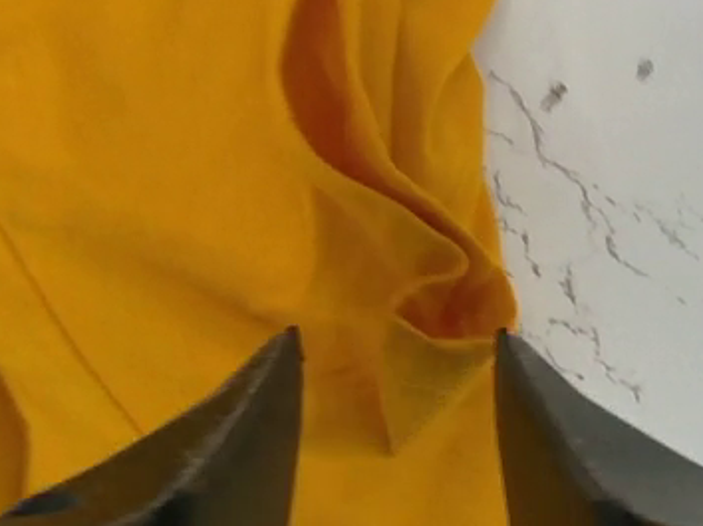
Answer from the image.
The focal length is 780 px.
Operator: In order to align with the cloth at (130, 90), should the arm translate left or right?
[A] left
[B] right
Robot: [A] left
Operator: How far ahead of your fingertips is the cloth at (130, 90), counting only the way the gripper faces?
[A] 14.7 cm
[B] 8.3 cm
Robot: [B] 8.3 cm
